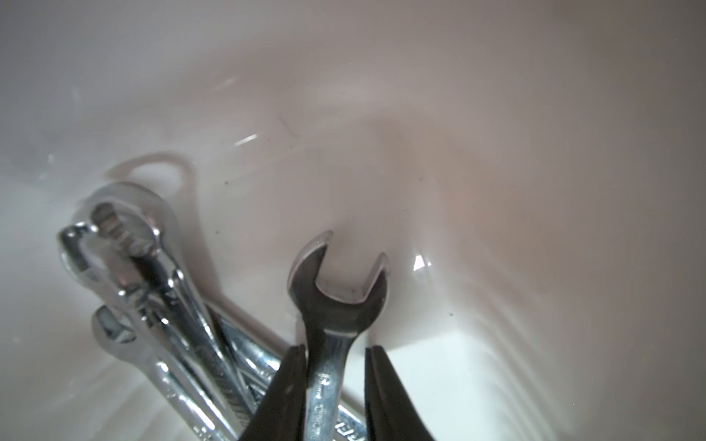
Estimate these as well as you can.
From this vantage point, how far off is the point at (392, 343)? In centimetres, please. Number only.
10.4
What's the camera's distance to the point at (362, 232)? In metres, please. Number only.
0.088
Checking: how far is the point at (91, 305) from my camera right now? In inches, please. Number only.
3.8
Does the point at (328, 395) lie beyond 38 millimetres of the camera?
yes
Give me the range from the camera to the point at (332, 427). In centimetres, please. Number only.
9.7
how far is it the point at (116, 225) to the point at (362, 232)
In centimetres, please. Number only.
7.7
